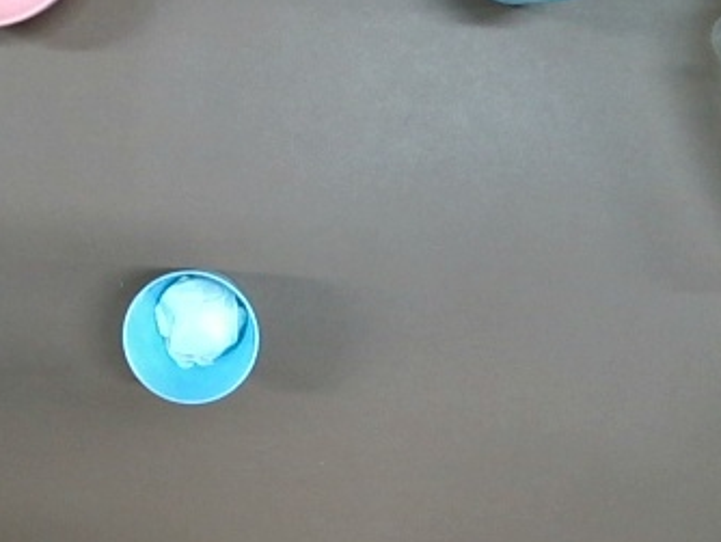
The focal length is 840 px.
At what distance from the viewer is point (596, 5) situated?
1.763 ft

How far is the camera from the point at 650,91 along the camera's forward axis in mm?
548

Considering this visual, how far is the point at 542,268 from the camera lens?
55.7 cm

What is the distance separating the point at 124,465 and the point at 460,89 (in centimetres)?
33.0

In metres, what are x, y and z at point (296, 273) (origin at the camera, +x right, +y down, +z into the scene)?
(-0.042, 0.002, 0.542)

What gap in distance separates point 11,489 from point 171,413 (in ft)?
0.405

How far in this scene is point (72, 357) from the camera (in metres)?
0.535

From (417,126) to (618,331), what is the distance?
7.47 inches

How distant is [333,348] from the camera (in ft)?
1.808

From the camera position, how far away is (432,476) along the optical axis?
1.870 feet

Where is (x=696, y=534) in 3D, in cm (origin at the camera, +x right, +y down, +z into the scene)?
(23.2, 18.4, 59.5)

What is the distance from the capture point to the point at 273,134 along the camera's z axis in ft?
1.732

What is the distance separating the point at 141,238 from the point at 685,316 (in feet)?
1.180

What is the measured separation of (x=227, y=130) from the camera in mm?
525

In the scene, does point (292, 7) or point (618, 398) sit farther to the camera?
point (618, 398)

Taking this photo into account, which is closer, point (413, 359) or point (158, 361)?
point (158, 361)

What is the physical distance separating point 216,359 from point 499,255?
0.194 meters

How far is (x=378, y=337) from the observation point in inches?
21.77

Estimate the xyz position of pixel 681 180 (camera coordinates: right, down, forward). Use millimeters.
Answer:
(203, -57, 557)

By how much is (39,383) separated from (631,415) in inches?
15.63
